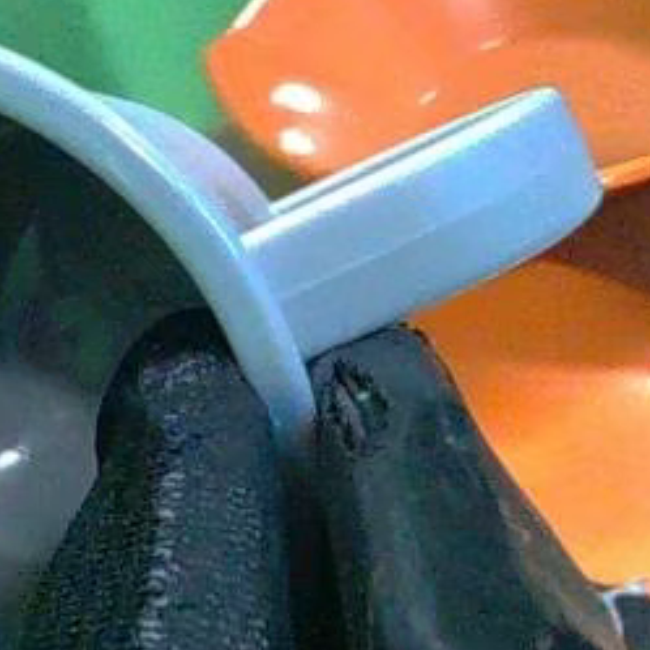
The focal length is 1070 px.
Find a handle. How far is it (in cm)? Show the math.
Position in the image: (437, 210)
Opposite edges: (394, 151), (457, 291)
Apparent size = √((457 - 394)² + (291 - 151)²) = 154 px
Actual size ≈ 1.3 cm
Depth = focal length × actual size / apparent size = 1070 × 1.3 / 154 = 9.0 cm
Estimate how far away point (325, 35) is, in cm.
37.2
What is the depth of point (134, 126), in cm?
7.4
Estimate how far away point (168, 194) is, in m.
0.07
